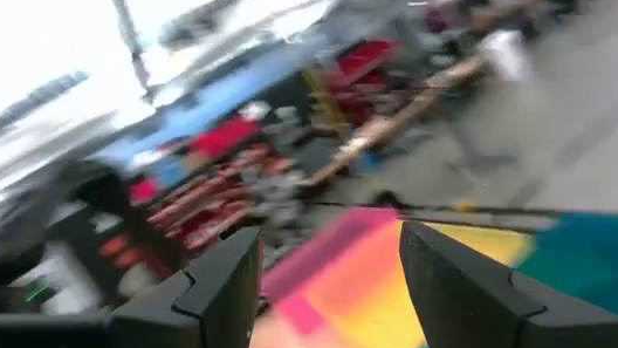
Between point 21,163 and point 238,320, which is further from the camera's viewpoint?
point 21,163

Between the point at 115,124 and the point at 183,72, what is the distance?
0.894 metres

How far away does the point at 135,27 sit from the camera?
3.762 meters

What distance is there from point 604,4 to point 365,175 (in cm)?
344.6

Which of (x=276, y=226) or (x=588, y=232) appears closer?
(x=588, y=232)

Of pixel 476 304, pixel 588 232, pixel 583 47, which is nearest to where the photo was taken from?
pixel 476 304

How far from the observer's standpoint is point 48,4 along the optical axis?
3.371 meters

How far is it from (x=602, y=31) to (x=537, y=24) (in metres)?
0.679

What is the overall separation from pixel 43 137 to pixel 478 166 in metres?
4.196

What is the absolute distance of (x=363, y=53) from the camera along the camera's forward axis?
3894 mm

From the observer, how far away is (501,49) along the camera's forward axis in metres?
4.032

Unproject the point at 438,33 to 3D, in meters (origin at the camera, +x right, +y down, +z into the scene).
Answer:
(1.361, -1.484, 4.032)

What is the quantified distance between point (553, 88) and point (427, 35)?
4.409ft

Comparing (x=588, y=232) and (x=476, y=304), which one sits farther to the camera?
(x=588, y=232)

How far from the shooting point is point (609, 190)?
1.984 meters

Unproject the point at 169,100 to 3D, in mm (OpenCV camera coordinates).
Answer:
(-1475, -775, 3910)

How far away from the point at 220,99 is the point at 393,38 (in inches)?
77.05

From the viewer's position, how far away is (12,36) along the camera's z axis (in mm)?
3346

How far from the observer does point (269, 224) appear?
2.532 metres

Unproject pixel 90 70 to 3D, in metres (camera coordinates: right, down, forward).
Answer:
(-2.151, -1.013, 3.608)

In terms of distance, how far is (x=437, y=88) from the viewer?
10.275 feet

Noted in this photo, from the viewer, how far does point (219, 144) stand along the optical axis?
2.533m

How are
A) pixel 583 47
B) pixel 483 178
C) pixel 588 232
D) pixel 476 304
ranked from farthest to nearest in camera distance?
pixel 583 47, pixel 483 178, pixel 588 232, pixel 476 304
